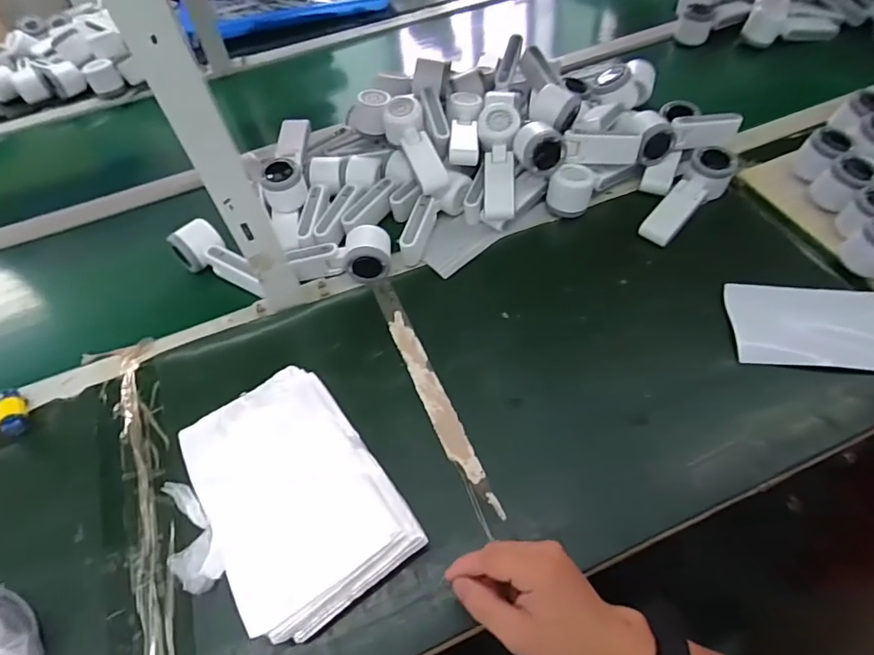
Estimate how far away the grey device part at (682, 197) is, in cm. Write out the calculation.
Edges: (726, 149), (655, 244)
True span ~ 15.8 cm
Span in the image = sqrt((726 - 655)**2 + (244 - 149)**2) = 119 px
Focal length ~ 510 px
Distance from the camera = focal length * true span / span in the image = 510 * 15.8 / 119 = 67.7 cm
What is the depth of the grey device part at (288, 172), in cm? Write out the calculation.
Edges: (287, 119), (282, 213)
True span ~ 13.7 cm
Span in the image = sqrt((287 - 282)**2 + (213 - 119)**2) = 94 px
Distance from the camera = focal length * true span / span in the image = 510 * 13.7 / 94 = 74.3 cm
